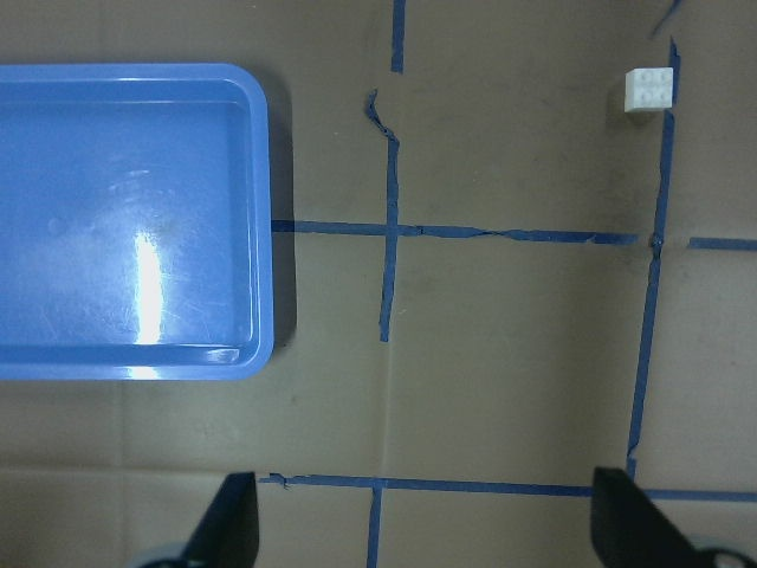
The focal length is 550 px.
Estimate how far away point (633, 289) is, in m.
0.495
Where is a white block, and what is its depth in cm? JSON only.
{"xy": [651, 83], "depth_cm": 45.2}
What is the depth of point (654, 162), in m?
0.481
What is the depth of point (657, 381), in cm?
50.6
